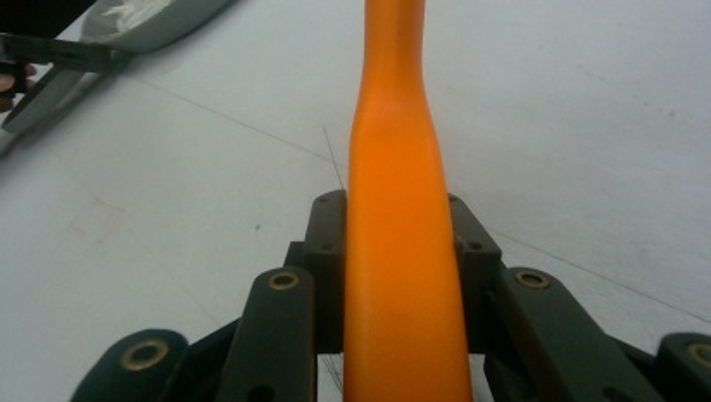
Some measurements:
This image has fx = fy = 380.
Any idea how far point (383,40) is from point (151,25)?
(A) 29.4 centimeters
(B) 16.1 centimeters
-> A
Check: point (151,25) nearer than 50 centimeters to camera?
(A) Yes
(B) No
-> A
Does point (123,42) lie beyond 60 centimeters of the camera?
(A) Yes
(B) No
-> B
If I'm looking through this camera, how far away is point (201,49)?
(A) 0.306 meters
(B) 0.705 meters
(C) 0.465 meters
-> A
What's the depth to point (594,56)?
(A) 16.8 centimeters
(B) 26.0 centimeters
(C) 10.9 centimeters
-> A
